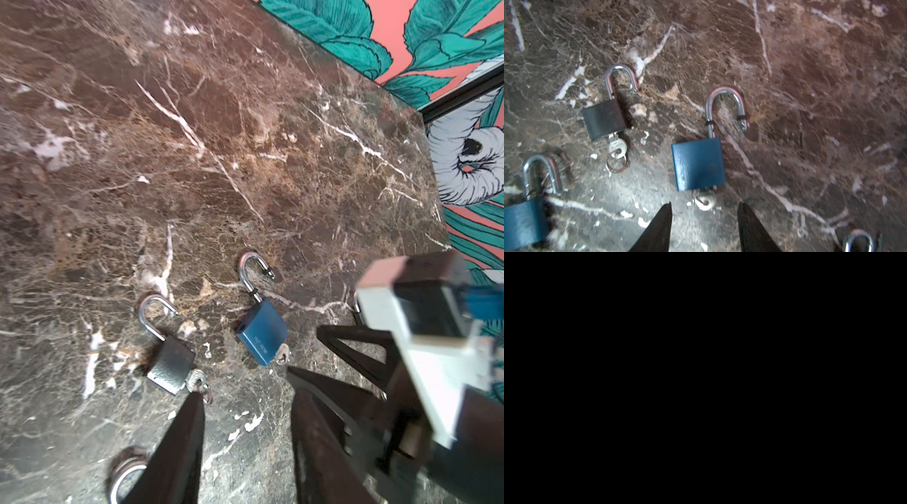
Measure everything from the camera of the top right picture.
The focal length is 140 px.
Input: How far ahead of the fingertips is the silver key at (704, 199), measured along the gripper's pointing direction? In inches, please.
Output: ~1.2 inches
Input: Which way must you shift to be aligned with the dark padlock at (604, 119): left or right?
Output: left
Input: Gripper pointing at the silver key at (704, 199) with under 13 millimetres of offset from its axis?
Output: no
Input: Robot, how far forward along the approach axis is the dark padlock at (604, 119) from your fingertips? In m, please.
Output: ~0.054 metres
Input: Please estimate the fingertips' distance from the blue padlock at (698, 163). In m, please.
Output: ~0.036 metres
